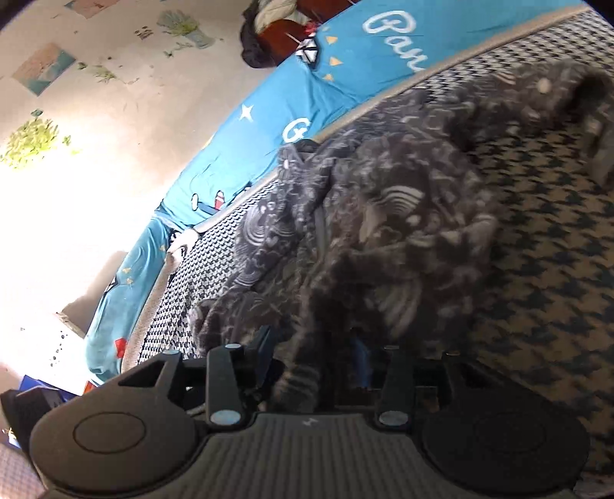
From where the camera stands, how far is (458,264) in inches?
5.10

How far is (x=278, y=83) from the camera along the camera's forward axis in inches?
19.67

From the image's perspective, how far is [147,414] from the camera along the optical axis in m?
0.05

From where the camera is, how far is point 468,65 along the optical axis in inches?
11.76

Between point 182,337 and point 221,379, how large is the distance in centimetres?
50.5

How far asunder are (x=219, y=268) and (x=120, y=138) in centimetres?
111.3

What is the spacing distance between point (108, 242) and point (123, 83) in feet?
2.94

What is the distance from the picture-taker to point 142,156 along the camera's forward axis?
3.834 feet

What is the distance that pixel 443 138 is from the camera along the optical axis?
197mm

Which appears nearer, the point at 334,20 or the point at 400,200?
the point at 400,200

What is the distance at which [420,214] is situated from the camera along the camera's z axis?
0.22m

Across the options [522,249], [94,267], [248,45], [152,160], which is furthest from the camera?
[248,45]

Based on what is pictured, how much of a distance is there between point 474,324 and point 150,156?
1481 millimetres

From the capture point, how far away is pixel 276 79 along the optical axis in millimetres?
500

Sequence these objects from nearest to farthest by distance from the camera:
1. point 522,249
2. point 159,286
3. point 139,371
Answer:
1. point 139,371
2. point 522,249
3. point 159,286

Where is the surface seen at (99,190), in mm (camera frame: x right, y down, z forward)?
(-969, -346, 1034)

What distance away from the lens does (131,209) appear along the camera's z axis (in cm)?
113.0

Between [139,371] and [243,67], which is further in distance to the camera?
[243,67]

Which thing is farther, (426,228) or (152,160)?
(152,160)

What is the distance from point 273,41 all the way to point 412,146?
1.79 meters

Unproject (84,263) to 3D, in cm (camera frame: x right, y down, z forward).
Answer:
(-98.7, -0.8, 97.4)

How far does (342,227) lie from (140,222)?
1197 mm

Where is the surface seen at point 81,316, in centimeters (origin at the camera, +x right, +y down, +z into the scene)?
(-98.1, 21.8, 93.2)
